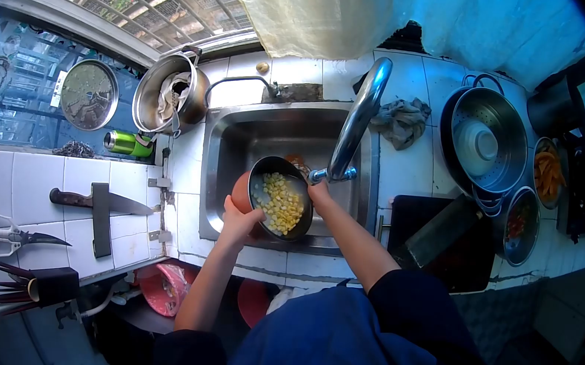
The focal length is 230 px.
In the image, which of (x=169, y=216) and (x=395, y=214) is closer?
(x=395, y=214)

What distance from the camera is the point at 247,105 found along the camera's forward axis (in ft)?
2.07

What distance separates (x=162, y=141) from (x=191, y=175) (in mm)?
188

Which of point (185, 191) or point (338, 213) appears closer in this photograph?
point (338, 213)

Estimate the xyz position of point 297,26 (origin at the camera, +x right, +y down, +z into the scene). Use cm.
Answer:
(1.4, -34.5, 41.6)

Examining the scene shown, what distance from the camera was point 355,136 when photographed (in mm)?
244

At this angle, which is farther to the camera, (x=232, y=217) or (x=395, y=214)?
(x=395, y=214)

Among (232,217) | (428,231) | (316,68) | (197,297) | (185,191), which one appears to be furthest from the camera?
(185,191)

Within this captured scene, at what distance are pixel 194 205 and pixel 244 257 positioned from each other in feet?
0.74

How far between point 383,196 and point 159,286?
0.91 metres

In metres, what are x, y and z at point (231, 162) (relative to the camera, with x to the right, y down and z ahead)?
(-0.204, -0.069, 0.752)

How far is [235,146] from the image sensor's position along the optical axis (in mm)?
743

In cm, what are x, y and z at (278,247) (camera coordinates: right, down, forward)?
(-3.6, 17.2, 58.8)

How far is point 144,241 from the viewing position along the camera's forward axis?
603mm

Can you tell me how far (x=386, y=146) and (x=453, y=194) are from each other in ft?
0.75

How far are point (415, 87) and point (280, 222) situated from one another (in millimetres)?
528

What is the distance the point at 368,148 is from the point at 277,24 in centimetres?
37.2

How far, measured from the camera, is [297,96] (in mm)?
595

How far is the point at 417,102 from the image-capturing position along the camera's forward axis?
1.648ft

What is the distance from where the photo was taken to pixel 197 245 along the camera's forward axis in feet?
2.18

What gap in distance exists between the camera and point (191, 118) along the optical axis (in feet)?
1.95

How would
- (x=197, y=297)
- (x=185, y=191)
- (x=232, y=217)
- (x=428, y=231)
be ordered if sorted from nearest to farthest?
(x=197, y=297) → (x=232, y=217) → (x=428, y=231) → (x=185, y=191)

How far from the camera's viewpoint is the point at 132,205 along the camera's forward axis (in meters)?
0.56
